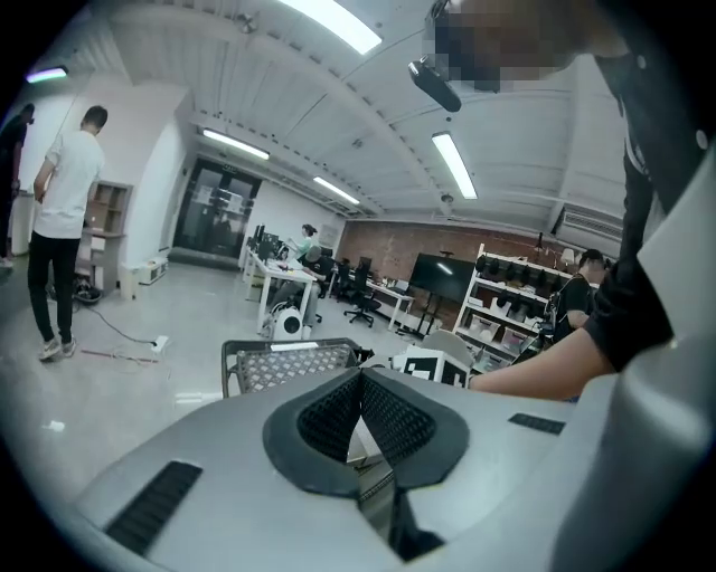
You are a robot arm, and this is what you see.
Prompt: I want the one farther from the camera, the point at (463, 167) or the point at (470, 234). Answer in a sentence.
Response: From the camera's viewpoint, the farther of the point at (463, 167) and the point at (470, 234) is the point at (470, 234).

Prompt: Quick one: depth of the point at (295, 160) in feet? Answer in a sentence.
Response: Looking through the camera, the point at (295, 160) is about 9.5 feet away.

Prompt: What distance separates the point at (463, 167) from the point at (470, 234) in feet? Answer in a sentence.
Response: The point at (470, 234) lies at a distance from the point at (463, 167) of about 6.4 feet.

